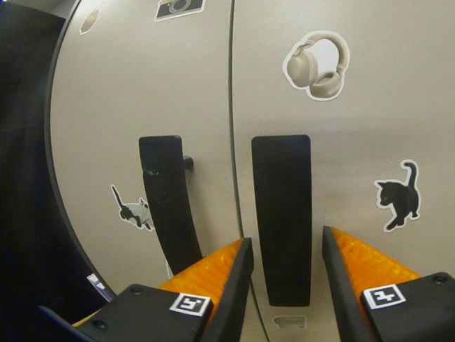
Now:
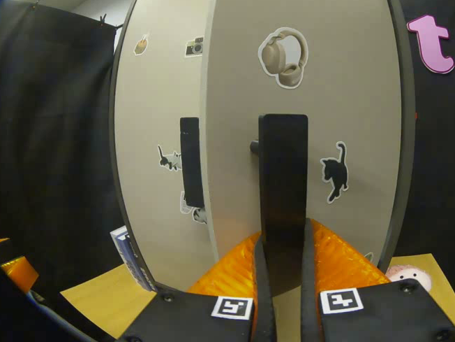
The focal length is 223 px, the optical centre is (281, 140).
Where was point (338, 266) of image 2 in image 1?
on the gripper
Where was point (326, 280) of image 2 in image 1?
on the gripper
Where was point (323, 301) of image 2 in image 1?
on the gripper
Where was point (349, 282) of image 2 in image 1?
on the gripper
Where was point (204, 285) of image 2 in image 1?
on the gripper
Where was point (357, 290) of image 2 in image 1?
on the gripper
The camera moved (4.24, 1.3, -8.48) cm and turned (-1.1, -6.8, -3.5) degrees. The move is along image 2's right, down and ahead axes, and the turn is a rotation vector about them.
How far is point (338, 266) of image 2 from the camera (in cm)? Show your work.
Match in image 1: it moves with the camera, so can't triangulate
Estimated depth: about 8.0 cm
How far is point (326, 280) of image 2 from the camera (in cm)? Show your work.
Match in image 1: it moves with the camera, so can't triangulate
Estimated depth: about 7.0 cm
